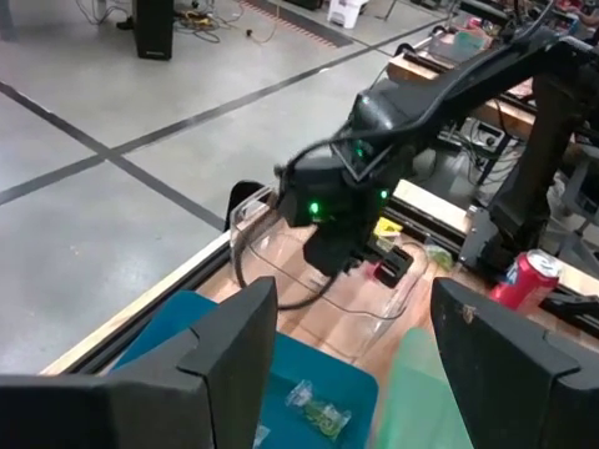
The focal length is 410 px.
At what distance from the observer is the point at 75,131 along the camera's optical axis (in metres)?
2.285

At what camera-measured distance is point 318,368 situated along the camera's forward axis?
0.467 meters

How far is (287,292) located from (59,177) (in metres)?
1.809

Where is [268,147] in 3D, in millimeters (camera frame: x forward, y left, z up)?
(2645, 194, 498)

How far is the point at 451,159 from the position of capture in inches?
111.21

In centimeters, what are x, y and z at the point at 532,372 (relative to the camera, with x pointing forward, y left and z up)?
(6.2, -3.7, -2.4)

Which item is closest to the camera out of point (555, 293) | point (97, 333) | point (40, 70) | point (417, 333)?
point (97, 333)

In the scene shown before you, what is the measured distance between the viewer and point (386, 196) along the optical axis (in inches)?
17.89

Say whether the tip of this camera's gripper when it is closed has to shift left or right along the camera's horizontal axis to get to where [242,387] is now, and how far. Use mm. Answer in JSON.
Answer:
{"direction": "left", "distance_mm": 27}

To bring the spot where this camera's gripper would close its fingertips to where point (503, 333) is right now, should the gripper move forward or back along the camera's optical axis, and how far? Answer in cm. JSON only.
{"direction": "back", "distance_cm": 3.8}

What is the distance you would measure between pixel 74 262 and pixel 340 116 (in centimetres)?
225.8

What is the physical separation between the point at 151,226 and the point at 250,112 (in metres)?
1.376

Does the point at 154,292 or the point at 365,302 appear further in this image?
the point at 365,302

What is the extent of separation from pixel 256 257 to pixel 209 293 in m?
0.101

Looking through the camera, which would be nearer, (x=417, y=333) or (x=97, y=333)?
(x=97, y=333)

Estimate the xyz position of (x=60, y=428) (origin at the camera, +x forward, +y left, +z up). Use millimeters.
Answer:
(36, 21, -18)

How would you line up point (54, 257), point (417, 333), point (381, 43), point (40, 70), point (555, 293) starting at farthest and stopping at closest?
1. point (381, 43)
2. point (40, 70)
3. point (54, 257)
4. point (555, 293)
5. point (417, 333)

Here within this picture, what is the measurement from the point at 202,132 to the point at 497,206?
2224 millimetres

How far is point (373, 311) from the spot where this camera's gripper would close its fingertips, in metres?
0.518

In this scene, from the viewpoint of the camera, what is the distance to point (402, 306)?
62.5cm

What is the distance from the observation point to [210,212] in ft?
6.681

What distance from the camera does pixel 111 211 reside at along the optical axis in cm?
189.1

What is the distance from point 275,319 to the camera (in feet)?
0.325

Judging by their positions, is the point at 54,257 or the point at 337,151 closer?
the point at 337,151

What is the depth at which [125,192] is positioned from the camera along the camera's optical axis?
2.007 metres

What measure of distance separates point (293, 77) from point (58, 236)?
8.249 ft

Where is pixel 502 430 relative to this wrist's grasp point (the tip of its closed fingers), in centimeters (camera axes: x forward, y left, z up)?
(-3.8, -2.1, -1.8)
